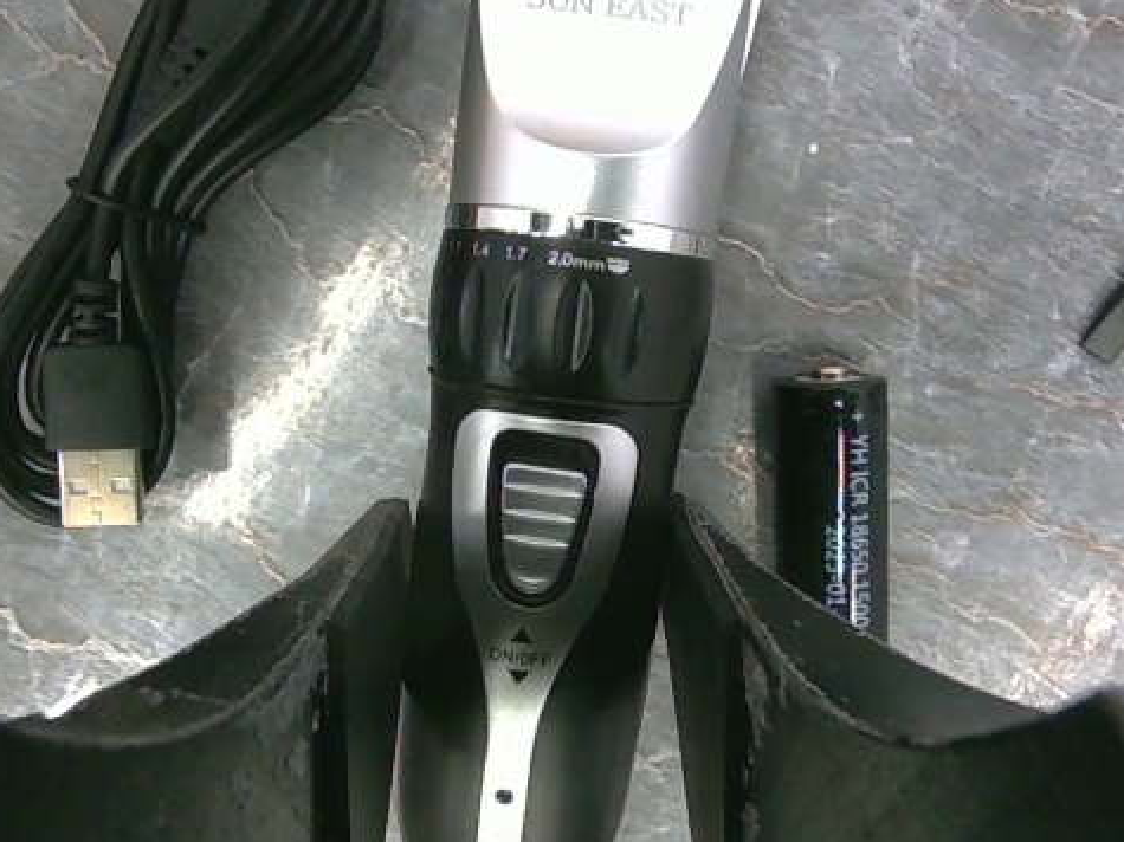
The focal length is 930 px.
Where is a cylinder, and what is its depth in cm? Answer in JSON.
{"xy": [831, 405], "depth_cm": 14.5}
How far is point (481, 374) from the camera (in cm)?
12.3
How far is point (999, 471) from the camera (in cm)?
15.9
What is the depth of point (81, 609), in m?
0.17
